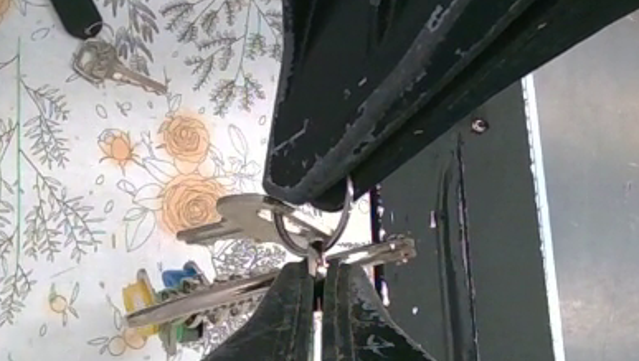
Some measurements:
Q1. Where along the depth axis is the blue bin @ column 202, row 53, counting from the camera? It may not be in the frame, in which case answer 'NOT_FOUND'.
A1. NOT_FOUND

Q2. depth of the spot at column 420, row 94
A2. 12 cm

Q3. Where in the image can you see any keys? It may not be in the frame, in which case answer 'NOT_FOUND'.
A3. column 75, row 4

Q4. How far is the spot at column 530, row 117 from where the picture was taken?
A4. 50 cm

